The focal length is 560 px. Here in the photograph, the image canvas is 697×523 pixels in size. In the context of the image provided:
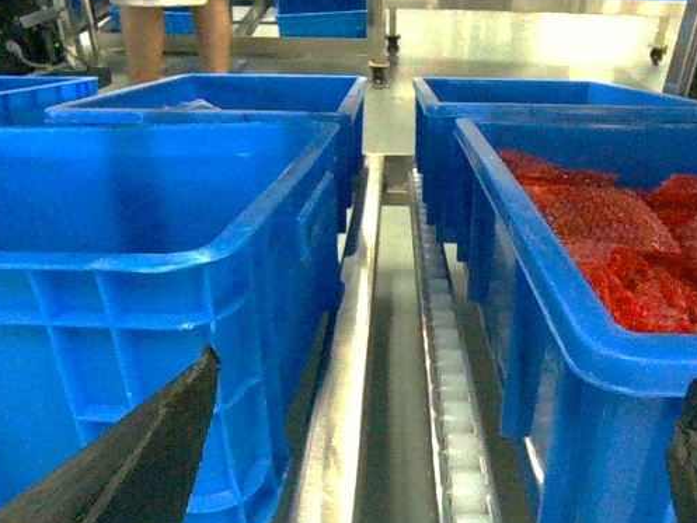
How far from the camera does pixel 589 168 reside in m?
0.628

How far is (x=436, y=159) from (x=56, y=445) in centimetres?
52.4

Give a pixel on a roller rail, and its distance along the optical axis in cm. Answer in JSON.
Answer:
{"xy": [459, 471], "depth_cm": 36.0}

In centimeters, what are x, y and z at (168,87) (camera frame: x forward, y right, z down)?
(97.2, -30.6, -29.9)

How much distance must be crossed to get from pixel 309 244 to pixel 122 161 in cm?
28.9

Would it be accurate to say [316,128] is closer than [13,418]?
No

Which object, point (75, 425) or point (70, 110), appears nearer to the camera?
point (75, 425)

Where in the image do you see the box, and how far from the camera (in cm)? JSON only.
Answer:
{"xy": [101, 261], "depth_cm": 21.8}

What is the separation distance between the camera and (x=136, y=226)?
0.583 m

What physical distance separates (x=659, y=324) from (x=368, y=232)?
415 millimetres

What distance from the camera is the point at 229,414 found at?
0.267 metres

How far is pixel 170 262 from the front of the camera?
214 mm

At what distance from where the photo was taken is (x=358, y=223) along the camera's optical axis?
72.0cm

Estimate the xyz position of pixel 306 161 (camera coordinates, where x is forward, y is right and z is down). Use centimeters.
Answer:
(39.2, -2.9, -7.0)

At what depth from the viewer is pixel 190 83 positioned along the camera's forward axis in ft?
3.406

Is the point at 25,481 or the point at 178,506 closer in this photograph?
the point at 178,506

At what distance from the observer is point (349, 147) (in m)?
0.677

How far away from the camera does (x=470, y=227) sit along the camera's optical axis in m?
0.546

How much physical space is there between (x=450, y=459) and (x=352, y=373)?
10.3cm
